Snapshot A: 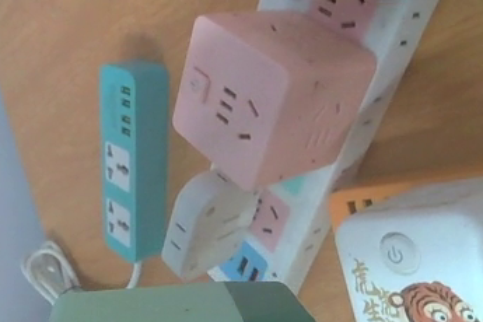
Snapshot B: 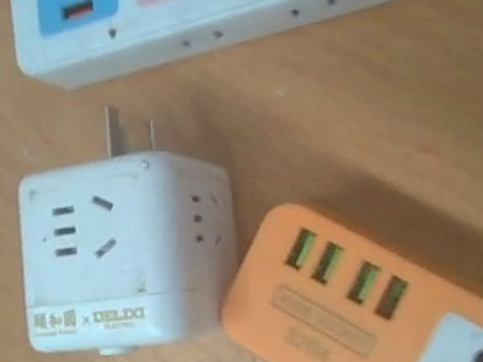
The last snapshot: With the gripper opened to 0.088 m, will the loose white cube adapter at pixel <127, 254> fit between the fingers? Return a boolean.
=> True
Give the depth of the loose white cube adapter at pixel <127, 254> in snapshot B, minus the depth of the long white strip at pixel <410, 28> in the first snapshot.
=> -0.038 m.
